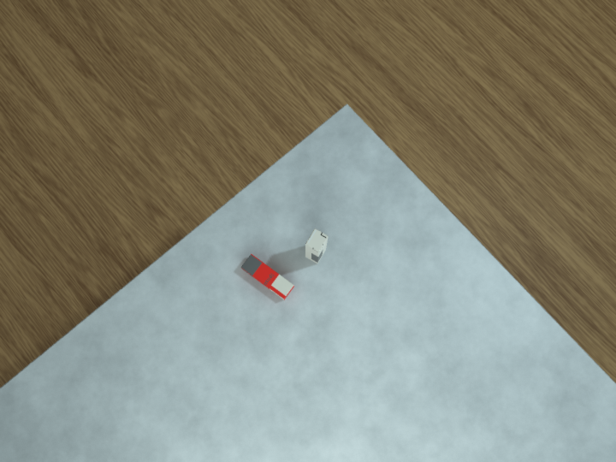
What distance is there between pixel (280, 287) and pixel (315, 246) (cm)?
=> 11.4
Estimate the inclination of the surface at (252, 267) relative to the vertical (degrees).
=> 89
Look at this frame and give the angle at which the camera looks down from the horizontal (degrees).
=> 77
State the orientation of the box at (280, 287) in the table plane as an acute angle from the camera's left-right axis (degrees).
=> 36
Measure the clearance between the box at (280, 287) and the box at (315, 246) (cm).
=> 5.1
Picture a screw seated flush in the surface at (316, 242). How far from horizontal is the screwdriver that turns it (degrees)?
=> 89
